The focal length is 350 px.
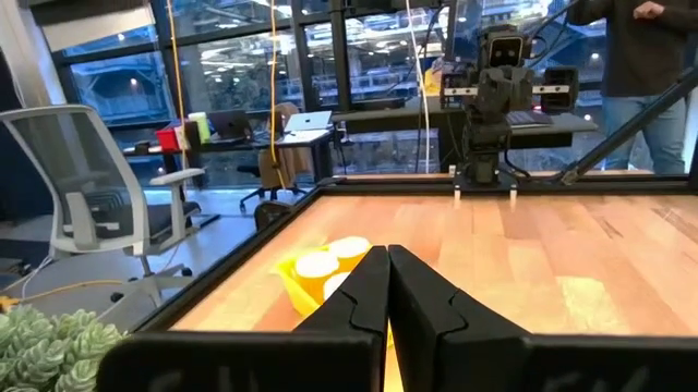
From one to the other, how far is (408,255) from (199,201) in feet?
12.912

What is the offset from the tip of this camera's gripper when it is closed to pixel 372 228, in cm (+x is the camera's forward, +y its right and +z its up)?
(51.9, 2.6, -3.2)

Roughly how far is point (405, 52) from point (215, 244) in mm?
2239

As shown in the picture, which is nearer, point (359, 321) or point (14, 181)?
point (359, 321)

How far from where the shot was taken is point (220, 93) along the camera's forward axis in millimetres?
3584

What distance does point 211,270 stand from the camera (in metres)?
0.495

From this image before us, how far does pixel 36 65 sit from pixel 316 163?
3.271 meters

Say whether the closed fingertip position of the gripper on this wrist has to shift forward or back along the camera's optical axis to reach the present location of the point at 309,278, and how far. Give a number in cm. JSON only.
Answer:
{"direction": "forward", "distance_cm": 25.0}

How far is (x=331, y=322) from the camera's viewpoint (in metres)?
0.061

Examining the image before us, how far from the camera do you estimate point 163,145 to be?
2.306m

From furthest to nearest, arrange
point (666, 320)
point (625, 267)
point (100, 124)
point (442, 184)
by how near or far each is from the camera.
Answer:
point (100, 124) > point (442, 184) > point (625, 267) > point (666, 320)

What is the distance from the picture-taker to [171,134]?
2280 millimetres

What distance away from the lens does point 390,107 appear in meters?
1.150

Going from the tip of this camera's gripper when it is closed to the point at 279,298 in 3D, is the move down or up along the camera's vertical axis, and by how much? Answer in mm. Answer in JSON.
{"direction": "down", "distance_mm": 106}

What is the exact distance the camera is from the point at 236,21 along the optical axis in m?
3.356

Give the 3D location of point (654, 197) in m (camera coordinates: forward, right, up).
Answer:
(0.634, 0.550, 0.003)

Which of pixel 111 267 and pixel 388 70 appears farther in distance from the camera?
pixel 388 70

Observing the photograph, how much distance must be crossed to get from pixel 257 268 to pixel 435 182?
1.468 ft

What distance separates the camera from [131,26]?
348.9 centimetres

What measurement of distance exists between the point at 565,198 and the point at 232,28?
11.595ft

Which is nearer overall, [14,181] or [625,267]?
[625,267]

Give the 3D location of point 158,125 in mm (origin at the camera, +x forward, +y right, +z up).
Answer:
(3749, -2068, 790)

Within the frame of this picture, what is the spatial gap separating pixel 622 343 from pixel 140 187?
1785mm

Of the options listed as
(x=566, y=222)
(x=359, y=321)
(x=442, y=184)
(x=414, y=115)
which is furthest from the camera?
(x=414, y=115)

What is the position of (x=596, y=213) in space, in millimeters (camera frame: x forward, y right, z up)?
(592, 413, -24)

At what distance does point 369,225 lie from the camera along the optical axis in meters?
0.640

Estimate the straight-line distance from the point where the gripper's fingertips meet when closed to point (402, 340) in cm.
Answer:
2.7
